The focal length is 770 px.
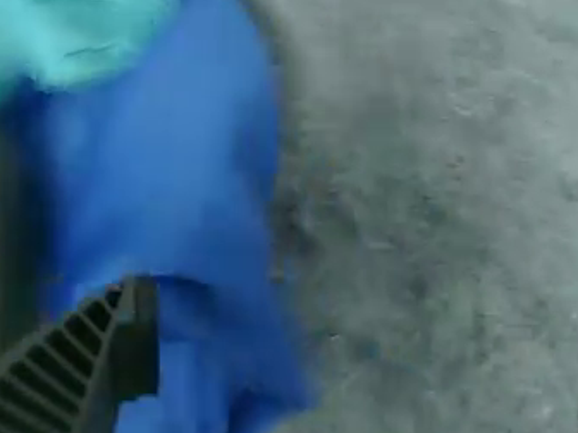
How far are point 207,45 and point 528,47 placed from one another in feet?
0.43

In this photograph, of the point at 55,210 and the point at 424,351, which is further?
the point at 424,351

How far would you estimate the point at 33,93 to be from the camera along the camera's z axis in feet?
0.67

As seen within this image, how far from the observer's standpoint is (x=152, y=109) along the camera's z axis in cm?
19.1

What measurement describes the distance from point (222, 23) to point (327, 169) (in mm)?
69

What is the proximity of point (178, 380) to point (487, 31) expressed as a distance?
0.17 m

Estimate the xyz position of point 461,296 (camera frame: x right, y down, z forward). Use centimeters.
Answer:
(5.6, 2.6, 26.3)

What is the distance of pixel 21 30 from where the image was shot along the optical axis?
0.20 meters

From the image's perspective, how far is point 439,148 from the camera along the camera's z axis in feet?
0.88

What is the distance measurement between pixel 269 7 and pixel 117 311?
0.559 feet

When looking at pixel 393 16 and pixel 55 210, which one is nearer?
pixel 55 210

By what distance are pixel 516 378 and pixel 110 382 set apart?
181 millimetres

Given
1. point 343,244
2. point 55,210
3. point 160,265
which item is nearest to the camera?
point 160,265

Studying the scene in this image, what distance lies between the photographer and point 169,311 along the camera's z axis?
17.6 cm

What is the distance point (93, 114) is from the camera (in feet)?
0.66

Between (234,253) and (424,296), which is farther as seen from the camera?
(424,296)

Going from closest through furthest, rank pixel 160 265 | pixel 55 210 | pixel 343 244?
pixel 160 265 < pixel 55 210 < pixel 343 244

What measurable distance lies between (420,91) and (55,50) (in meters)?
0.13

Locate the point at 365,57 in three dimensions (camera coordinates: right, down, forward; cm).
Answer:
(2.6, -5.4, 26.8)

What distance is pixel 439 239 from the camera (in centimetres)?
26.4

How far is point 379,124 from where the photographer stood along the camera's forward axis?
0.871 feet

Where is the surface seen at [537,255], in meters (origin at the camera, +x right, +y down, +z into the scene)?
(0.082, 0.012, 0.270)

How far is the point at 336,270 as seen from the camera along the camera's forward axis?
0.838 ft
